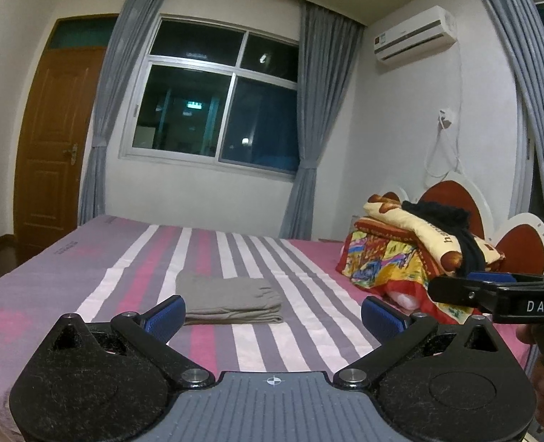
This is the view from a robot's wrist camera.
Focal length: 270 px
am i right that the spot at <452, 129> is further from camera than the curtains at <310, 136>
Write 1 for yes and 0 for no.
0
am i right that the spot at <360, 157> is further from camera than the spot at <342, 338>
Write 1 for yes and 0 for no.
1
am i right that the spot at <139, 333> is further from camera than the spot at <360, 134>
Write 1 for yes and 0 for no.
0
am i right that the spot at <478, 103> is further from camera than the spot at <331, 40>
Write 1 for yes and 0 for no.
0
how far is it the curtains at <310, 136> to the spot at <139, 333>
248 cm.
